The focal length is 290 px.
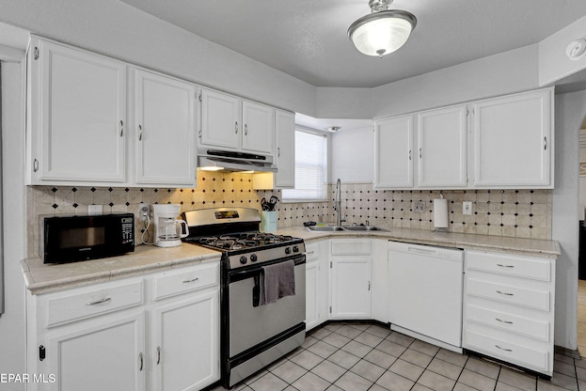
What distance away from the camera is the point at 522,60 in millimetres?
2405

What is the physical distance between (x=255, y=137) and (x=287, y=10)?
3.56 feet

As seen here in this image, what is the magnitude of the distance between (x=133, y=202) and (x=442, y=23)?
259cm

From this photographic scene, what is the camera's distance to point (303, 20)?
203 centimetres

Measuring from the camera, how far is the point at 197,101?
2280 mm

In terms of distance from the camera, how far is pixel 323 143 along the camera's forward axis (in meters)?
4.04

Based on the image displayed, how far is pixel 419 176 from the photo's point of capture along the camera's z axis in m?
2.99

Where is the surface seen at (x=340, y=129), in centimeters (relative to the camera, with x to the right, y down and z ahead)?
(61, -87, 386)

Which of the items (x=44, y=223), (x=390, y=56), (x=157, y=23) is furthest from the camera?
(x=390, y=56)

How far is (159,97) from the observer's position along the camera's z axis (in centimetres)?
207

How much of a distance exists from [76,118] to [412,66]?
273 cm

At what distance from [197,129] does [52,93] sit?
889 millimetres

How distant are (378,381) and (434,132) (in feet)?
7.37

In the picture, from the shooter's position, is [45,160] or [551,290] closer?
[45,160]

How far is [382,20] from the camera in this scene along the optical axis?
5.47 ft

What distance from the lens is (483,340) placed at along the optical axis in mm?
2355

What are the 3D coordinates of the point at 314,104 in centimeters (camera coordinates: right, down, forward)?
(24, -102, 332)

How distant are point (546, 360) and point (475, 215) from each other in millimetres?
1279

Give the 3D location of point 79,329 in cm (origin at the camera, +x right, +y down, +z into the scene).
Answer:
(-106, 67, 145)

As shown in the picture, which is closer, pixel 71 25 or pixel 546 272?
pixel 71 25

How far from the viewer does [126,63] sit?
75.4 inches

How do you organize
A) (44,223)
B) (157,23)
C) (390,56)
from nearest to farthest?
(44,223), (157,23), (390,56)
